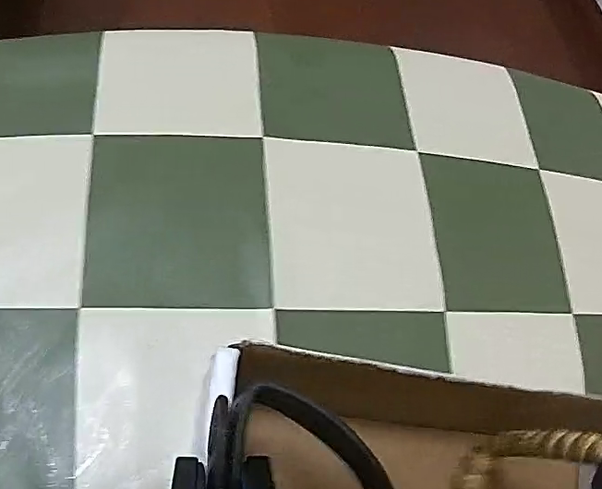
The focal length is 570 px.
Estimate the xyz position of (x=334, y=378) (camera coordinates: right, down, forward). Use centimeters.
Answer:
(1.0, 3.7, 15.6)

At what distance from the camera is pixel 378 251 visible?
23.7cm

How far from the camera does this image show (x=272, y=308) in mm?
216

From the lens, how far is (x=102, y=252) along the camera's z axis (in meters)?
0.208

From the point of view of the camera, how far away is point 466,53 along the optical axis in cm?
95.5

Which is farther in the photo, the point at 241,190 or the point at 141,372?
the point at 241,190

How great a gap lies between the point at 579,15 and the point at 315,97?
114.9cm

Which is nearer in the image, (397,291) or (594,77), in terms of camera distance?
(397,291)

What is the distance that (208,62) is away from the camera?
0.845 ft

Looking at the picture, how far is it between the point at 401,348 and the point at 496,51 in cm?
92.6

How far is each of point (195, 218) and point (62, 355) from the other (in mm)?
75

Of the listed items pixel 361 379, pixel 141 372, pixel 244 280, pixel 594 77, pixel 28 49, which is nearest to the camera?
pixel 361 379

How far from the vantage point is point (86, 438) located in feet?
0.588

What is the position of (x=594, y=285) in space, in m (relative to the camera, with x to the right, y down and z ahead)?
(0.151, 0.016, 0.263)

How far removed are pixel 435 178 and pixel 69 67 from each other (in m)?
0.177

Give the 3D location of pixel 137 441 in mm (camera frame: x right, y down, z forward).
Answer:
(-57, 69, 184)

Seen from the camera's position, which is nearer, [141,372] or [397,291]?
[141,372]

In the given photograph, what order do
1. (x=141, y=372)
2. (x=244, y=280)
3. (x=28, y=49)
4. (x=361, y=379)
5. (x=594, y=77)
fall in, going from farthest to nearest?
(x=594, y=77) → (x=28, y=49) → (x=244, y=280) → (x=141, y=372) → (x=361, y=379)

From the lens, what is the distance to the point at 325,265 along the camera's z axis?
0.749 feet

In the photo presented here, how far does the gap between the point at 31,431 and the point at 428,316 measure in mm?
162

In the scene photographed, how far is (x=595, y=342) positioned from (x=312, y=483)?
15.9 cm

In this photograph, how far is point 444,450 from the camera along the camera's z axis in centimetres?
20.7

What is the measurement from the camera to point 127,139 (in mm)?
231
